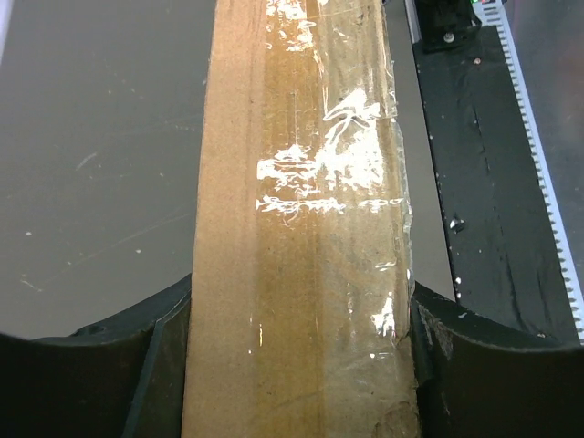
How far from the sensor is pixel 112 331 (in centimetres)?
7.3

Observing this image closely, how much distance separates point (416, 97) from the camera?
19.10 inches

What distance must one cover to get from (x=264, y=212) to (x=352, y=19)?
0.070 meters

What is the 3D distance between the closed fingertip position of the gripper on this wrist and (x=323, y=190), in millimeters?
56

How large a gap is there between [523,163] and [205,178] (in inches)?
17.80

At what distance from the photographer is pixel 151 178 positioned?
51.8 centimetres

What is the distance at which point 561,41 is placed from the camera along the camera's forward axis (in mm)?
473

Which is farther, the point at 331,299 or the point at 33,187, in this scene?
the point at 33,187

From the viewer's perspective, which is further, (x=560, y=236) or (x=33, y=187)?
(x=33, y=187)

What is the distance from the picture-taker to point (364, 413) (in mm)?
86

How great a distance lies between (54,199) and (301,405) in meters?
0.588

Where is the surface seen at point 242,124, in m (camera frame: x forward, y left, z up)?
(0.106, 0.016, 0.028)

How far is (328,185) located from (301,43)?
49mm

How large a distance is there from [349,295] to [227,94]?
0.229ft

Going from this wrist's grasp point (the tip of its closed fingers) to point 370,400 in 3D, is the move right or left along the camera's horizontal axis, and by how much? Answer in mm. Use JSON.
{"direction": "right", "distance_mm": 17}

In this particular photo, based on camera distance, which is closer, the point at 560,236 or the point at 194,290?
the point at 194,290

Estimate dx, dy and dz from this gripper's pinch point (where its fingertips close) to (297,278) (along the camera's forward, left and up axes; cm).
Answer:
(-5.5, 0.1, 0.3)

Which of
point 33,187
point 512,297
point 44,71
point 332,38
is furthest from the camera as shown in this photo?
point 44,71

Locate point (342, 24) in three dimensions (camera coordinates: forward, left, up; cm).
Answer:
(11.4, -1.5, 6.3)

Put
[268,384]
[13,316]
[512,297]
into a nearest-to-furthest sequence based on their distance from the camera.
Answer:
[268,384] < [512,297] < [13,316]

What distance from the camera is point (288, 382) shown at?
0.088m

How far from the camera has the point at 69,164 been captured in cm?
55.0

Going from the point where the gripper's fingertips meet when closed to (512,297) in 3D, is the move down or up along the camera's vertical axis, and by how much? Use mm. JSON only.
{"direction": "down", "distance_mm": 69}

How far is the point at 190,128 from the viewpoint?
1.742 ft

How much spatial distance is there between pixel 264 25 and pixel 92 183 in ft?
1.684

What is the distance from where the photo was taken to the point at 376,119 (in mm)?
106

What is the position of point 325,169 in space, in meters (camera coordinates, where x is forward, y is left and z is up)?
(0.102, -0.008, 0.014)
